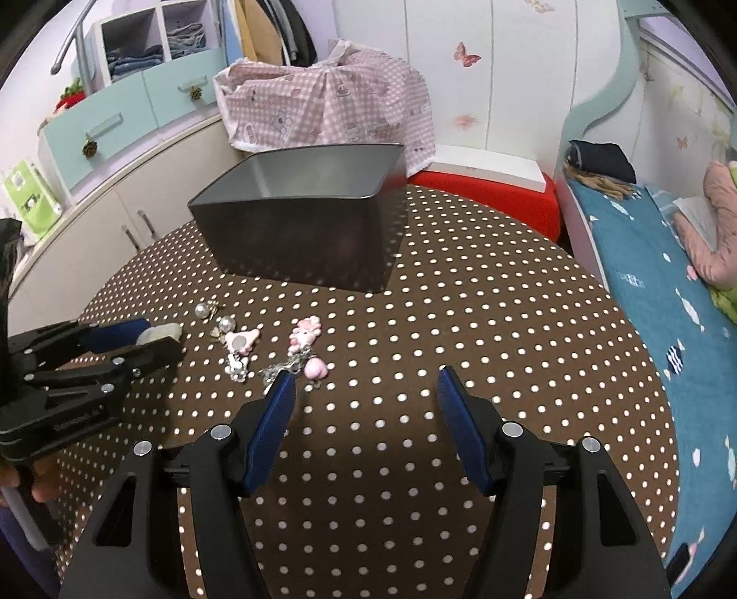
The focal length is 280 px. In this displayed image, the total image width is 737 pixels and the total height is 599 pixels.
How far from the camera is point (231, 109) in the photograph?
28.63 inches

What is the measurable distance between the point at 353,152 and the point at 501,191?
1061mm

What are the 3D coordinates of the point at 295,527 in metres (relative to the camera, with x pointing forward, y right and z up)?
(0.097, -0.030, -0.099)

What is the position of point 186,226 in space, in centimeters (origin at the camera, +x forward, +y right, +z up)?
(29.3, -21.7, 9.9)

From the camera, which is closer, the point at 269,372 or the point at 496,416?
the point at 496,416

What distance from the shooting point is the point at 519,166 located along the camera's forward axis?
40.68 inches

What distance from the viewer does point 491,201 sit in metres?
1.055

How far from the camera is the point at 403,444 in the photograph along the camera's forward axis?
12.0 centimetres

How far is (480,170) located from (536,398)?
3.788 feet

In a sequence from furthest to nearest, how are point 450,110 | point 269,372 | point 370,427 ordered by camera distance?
point 450,110 → point 269,372 → point 370,427

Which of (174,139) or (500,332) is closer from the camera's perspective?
(500,332)

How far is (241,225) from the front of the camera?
0.169 meters

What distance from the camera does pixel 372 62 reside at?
29.34 inches

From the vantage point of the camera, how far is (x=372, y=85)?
0.724m

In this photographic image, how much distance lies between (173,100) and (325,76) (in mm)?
557

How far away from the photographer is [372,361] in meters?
0.153

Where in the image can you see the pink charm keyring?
[307, 346]

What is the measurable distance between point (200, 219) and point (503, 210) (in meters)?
1.185
